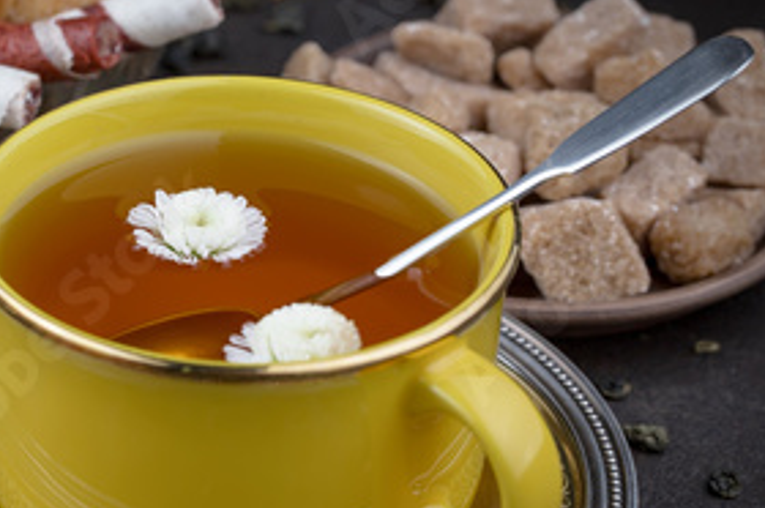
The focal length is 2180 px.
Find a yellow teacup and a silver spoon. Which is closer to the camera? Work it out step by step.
Yellow teacup: at (252, 432), depth ≈ 35.2 cm
Silver spoon: at (561, 162), depth ≈ 39.9 cm
Compare the depths: 35.2 < 39.9
Answer: yellow teacup
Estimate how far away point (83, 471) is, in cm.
36.8
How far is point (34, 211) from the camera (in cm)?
39.1
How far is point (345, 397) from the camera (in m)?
0.35
